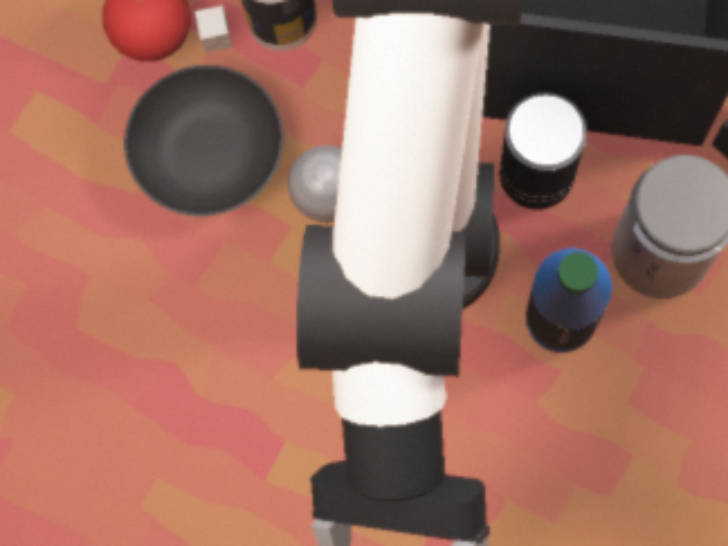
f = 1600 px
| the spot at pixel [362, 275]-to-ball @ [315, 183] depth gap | 0.38m |
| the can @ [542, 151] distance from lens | 1.28m |
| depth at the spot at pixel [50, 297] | 1.39m |
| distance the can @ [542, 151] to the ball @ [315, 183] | 0.19m |
